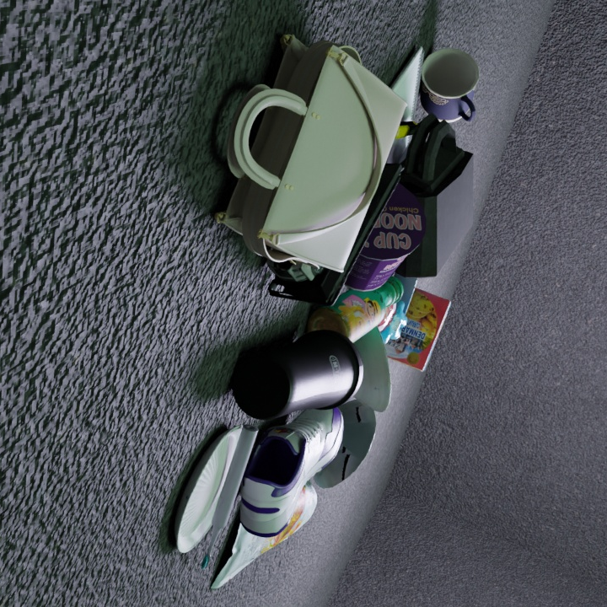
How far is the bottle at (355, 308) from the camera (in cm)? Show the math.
Edges: (306, 331), (403, 289)
True size across the line of sight ≈ 15.6 cm
Size in the image = √((403 - 306)² + (331 - 289)²) = 106 px
Focal length ≈ 770 px
Depth = focal length × true size / size in the image = 770 × 15.6 / 106 = 113.3 cm
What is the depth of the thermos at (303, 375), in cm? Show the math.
Edges: (229, 387), (360, 362)
True size across the line of sight ≈ 16.2 cm
Size in the image = √((360 - 229)² + (387 - 362)²) = 133 px
Depth = focal length × true size / size in the image = 770 × 16.2 / 133 = 93.8 cm
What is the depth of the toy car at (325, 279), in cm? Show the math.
Edges: (268, 291), (398, 183)
True size across the line of sight ≈ 18.2 cm
Size in the image = √((398 - 268)² + (291 - 183)²) = 169 px
Depth = focal length × true size / size in the image = 770 × 18.2 / 169 = 82.9 cm
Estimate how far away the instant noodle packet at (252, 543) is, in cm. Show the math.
Edges: (213, 580), (317, 503)
True size across the line of sight ≈ 20.7 cm
Size in the image = √((317 - 213)² + (580 - 503)²) = 129 px
Depth = focal length × true size / size in the image = 770 × 20.7 / 129 = 123.6 cm
